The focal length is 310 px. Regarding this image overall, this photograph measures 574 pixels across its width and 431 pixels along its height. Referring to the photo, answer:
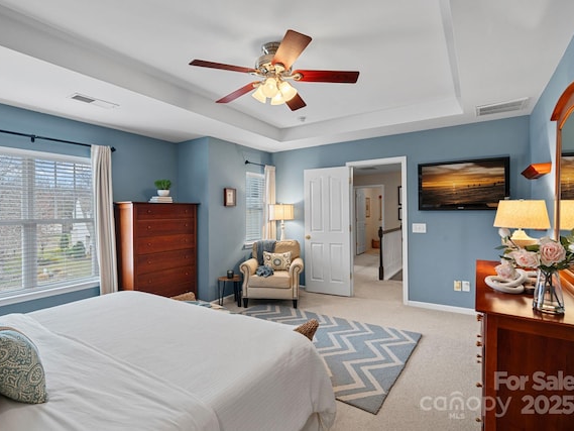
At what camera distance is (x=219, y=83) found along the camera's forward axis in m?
3.07

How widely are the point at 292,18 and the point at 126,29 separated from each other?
1192 mm

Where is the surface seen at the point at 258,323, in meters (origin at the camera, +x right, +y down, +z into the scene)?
(-0.18, 0.67, 1.88)

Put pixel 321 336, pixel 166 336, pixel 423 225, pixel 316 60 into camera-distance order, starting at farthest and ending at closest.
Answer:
pixel 423 225 → pixel 321 336 → pixel 316 60 → pixel 166 336

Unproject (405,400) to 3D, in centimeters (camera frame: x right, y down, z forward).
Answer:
(84, 132, 222)

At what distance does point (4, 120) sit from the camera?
9.47 ft

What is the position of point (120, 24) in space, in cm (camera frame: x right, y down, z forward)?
(-117, -134, 210)

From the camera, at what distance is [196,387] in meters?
1.20

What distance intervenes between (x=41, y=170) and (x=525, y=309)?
4204 mm

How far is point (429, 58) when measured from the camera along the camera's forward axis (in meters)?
2.67

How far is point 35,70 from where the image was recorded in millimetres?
2264

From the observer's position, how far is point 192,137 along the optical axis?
14.4ft

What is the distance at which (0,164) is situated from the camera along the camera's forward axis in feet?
9.44

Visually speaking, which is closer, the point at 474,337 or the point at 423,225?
the point at 474,337

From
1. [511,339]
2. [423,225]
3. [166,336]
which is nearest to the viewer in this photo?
[511,339]

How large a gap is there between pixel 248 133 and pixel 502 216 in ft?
10.1

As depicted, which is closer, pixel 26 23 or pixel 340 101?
pixel 26 23

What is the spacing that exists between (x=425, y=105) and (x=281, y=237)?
289 cm

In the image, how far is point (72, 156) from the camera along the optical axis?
3.42 m

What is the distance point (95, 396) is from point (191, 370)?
36 centimetres

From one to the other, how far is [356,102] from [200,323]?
3.07 m

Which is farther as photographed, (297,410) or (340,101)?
(340,101)

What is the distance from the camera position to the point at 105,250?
3566 mm
